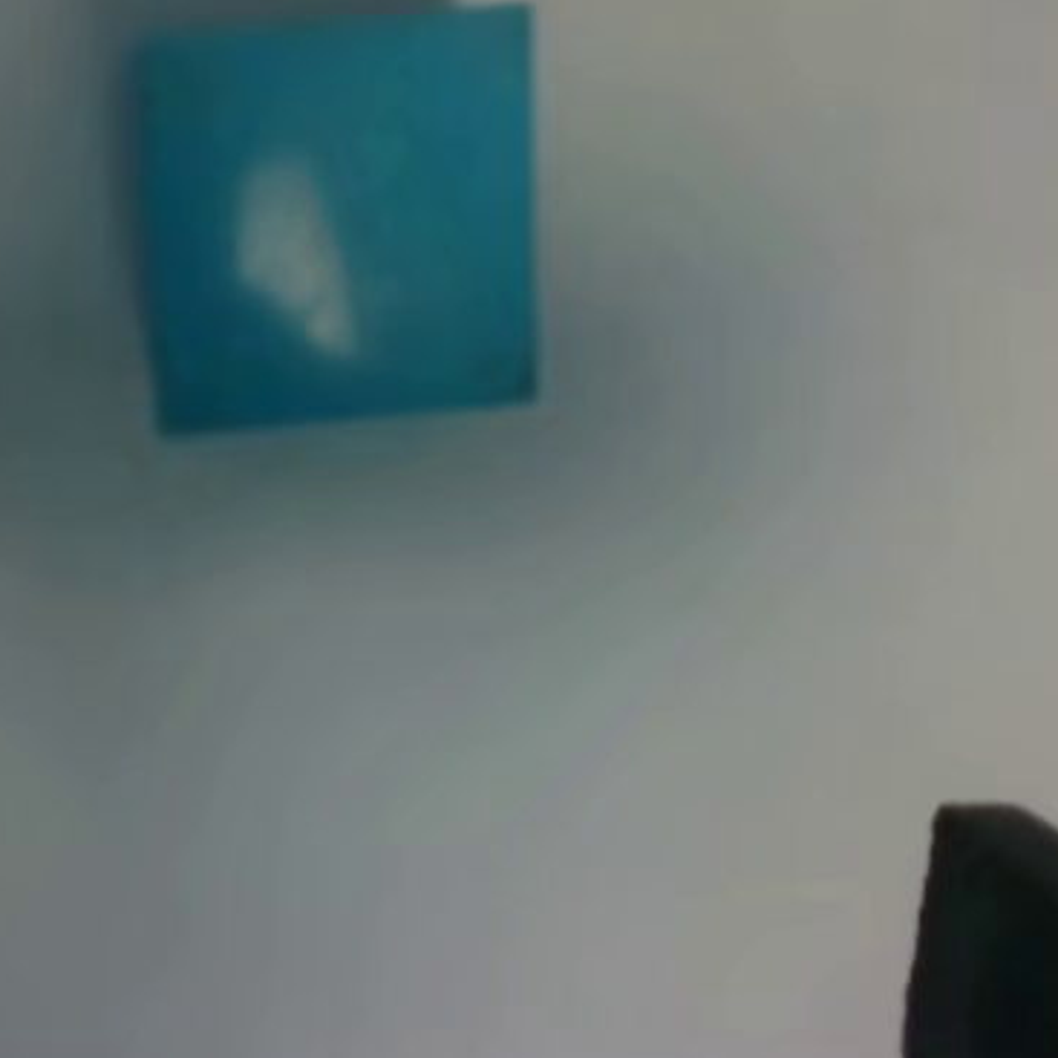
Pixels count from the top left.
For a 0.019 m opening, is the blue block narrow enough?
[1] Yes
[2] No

2

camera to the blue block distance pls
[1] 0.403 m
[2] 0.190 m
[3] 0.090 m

2

